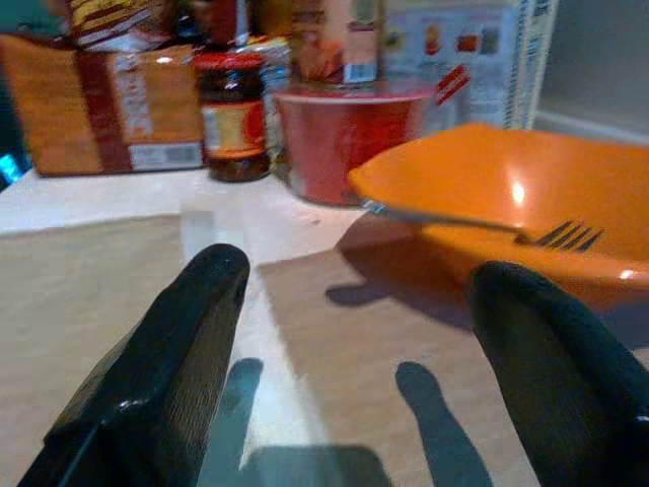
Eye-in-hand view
- How far does the spot at <416, 25> lie from the point of view of this shot? Answer in m. Leave out the unit.
= 0.362
- How far does the spot at <463, 248> lie from the point of view of this shot? Answer in m. Leave out the unit.
= 0.147
- How far does the spot at <356, 311> lie from the point of view of this shot? Answer in m. Leave out the unit.
= 0.200
- How far does the spot at <94, 308> lie from the point of view of this shot? Answer in m. Leave out the unit.
= 0.203
- How far does the spot at <184, 146> lie from the point of view of this shot? Answer in m. Leave out the unit.
= 0.392
